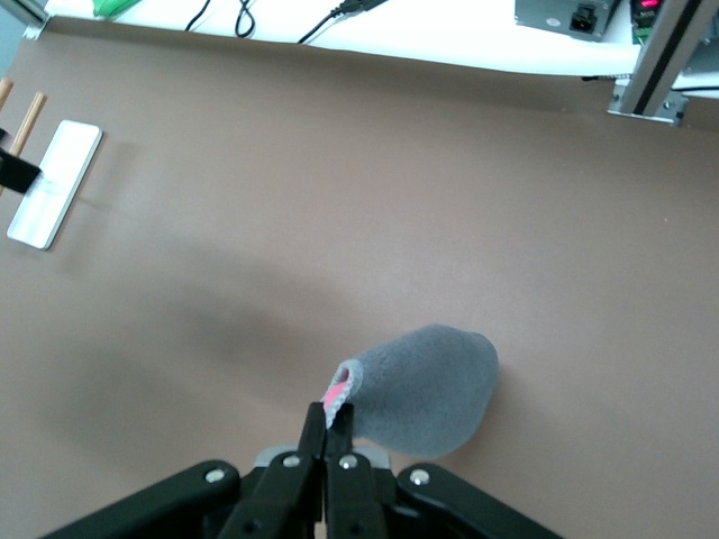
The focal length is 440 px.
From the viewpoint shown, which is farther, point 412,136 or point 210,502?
point 412,136

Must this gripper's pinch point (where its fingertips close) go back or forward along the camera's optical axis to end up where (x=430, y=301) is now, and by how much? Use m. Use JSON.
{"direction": "forward", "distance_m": 0.375}

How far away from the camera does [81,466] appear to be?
0.629 meters

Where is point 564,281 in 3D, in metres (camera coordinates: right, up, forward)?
(0.233, -0.012, 0.500)

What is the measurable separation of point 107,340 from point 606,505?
0.699 meters

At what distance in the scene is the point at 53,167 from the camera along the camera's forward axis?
31.51 inches

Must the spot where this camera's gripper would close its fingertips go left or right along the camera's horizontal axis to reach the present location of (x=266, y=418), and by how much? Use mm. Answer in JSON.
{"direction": "left", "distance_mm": 113}

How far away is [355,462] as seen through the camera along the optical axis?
11.7 cm

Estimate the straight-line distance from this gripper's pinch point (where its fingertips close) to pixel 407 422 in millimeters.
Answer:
47

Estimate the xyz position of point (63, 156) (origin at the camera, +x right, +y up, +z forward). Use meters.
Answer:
(-0.555, 0.213, 0.799)

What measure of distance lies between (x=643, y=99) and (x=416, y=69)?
0.972ft

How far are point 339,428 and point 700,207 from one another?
20.64 inches

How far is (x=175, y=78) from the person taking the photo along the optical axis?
2.558 ft

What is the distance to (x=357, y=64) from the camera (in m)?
0.665

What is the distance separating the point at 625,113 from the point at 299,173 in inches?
17.10

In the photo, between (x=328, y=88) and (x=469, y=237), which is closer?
(x=469, y=237)

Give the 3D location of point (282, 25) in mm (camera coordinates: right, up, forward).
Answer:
(-135, 418, 732)

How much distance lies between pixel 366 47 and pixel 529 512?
2.159ft

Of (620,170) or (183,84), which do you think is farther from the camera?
(183,84)

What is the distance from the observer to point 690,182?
487 mm

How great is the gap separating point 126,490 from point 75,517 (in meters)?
0.091

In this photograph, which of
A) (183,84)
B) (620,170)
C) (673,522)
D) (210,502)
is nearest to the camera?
(210,502)

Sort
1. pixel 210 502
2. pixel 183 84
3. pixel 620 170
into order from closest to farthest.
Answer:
1. pixel 210 502
2. pixel 620 170
3. pixel 183 84

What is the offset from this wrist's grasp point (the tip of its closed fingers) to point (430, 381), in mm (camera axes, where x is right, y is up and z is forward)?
(44, 7, 44)

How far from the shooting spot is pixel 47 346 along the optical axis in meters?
0.707

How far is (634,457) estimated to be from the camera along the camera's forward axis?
43.8 cm

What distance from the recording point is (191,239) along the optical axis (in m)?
0.674
